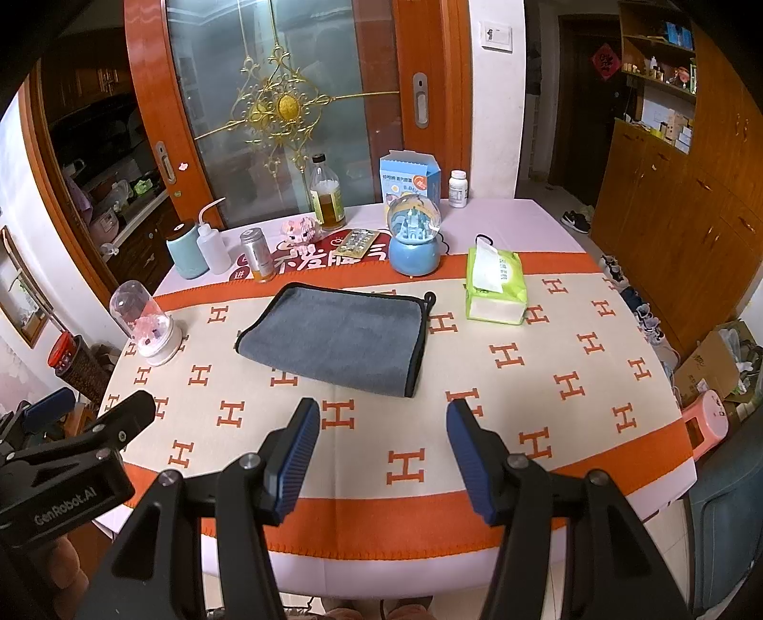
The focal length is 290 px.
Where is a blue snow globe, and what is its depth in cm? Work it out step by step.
Pixel: (414, 220)
Endpoints: (391, 234), (437, 234)
Apparent span = 437 − 391 = 46 px
Real span ≈ 8.5 cm
Depth = focal length × real span / apparent span = 290 × 8.5 / 46 = 53.6 cm
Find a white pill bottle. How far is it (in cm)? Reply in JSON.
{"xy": [457, 186], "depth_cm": 69.7}
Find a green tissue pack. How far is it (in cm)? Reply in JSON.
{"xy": [494, 270], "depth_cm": 45.9}
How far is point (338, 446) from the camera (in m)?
0.35
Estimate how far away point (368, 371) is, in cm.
41.6
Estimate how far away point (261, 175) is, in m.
0.75
